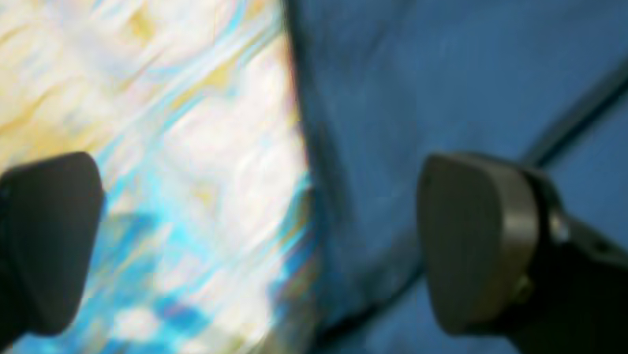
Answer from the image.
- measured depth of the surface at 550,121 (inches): 8.9
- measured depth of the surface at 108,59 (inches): 7.2
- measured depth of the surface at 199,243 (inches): 7.4
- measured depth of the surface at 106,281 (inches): 7.0
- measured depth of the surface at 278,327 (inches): 7.6
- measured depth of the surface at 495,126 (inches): 8.6
